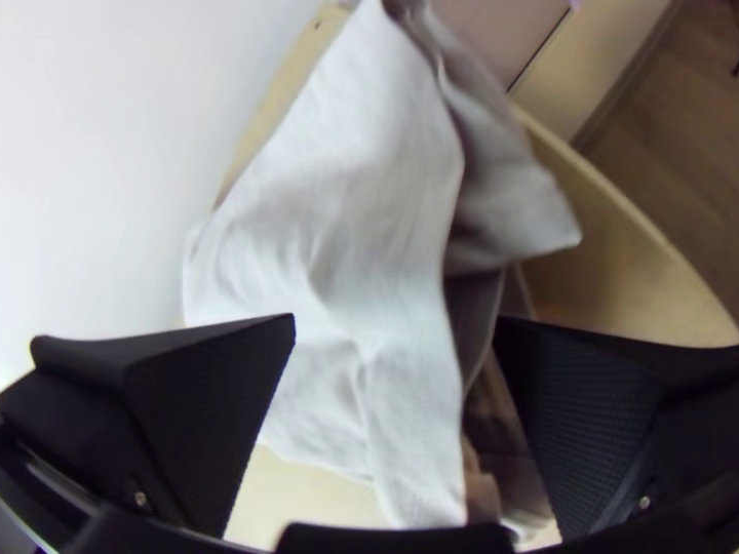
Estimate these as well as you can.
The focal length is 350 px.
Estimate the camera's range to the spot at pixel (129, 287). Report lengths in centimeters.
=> 40.7 centimeters.
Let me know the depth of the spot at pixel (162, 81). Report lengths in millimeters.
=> 245 millimeters.
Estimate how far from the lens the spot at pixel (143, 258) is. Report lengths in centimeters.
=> 38.4 centimeters.
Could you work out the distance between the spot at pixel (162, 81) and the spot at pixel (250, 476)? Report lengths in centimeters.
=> 38.2 centimeters.
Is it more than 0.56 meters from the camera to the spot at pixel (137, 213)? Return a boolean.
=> False
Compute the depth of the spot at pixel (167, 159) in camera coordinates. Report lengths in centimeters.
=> 30.9 centimeters.
